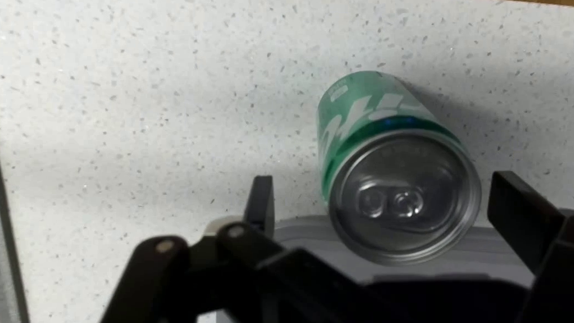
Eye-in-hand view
Is it more than 20 centimetres from the camera to point <217, 261>? Return JSON. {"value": false}
Please identify which of point <357, 147> and point <566, 60> is nearest the camera. Return JSON. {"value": "point <357, 147>"}
Tell me the distance between the camera and point <128, 208>. Use centimetres. Return JSON. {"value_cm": 26.6}
how far away is point <156, 190> from the camera in this shot
Use centimetres. Return JSON. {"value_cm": 26.0}
